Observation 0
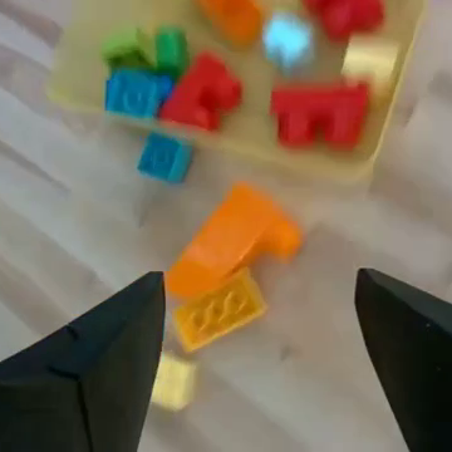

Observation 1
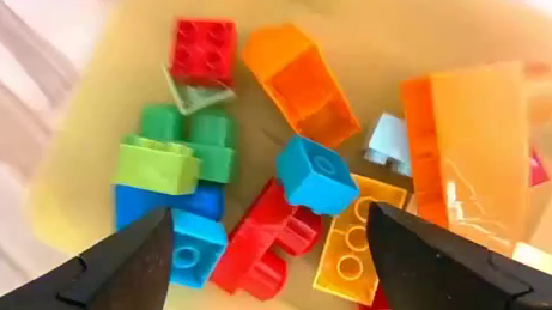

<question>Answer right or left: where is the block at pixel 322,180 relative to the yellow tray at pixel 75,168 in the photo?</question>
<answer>right</answer>
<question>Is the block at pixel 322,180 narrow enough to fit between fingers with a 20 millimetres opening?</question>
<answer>no</answer>
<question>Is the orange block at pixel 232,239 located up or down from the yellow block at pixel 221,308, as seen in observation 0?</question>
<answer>up</answer>
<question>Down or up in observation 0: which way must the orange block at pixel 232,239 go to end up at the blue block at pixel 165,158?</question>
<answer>up</answer>
